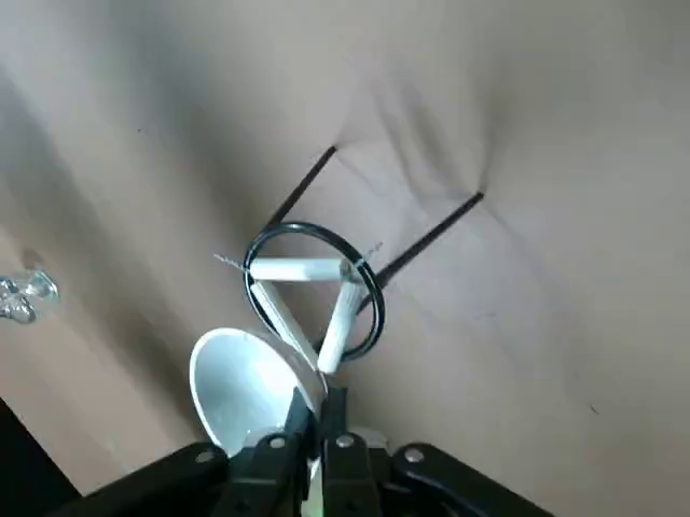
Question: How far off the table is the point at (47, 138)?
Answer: approx. 0.0 cm

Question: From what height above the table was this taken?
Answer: approx. 27.5 cm

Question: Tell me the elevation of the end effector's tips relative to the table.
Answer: approx. 18.1 cm

